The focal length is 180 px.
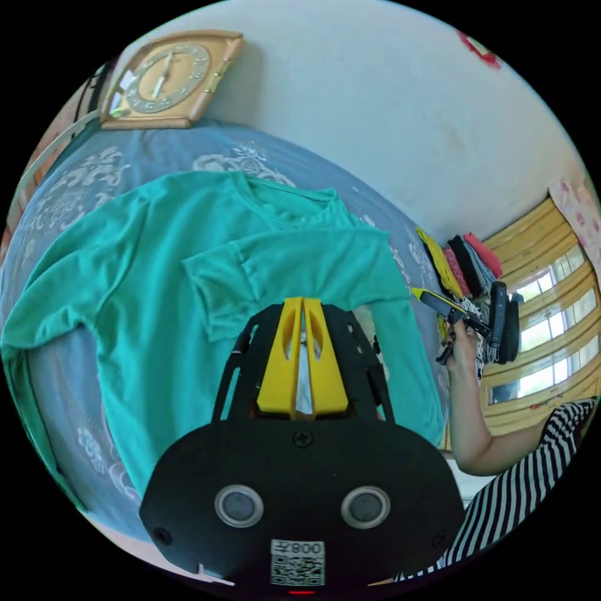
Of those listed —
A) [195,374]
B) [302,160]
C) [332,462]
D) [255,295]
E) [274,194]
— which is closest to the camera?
[332,462]

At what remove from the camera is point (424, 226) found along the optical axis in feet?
3.365

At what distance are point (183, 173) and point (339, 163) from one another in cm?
69.2

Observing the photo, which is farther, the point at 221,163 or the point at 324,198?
the point at 324,198

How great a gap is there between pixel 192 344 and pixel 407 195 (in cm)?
117.6

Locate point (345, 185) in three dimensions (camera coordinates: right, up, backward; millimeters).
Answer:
(168, 493, -613)

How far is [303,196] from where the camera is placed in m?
0.423

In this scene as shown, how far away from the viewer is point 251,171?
1.233ft

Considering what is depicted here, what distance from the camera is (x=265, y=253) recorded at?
29.0 centimetres

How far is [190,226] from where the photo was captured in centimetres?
23.9

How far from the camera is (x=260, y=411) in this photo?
0.062 meters

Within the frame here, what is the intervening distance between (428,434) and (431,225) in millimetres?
1292

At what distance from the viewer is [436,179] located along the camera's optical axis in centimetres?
65.9

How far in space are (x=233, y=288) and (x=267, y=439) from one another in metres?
0.229

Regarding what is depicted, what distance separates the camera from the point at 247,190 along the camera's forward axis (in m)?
0.326

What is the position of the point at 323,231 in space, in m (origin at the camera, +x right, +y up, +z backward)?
(0.046, 0.175, -0.390)

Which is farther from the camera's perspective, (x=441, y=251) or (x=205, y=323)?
(x=441, y=251)

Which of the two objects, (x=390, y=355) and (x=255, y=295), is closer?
(x=255, y=295)

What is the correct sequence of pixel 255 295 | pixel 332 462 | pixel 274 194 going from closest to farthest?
pixel 332 462 → pixel 255 295 → pixel 274 194

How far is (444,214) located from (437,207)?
12.1cm

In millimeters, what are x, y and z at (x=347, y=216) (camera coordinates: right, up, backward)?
(126, 257, -463)

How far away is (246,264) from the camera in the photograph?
26.8 cm

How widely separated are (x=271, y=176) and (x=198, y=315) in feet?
1.378
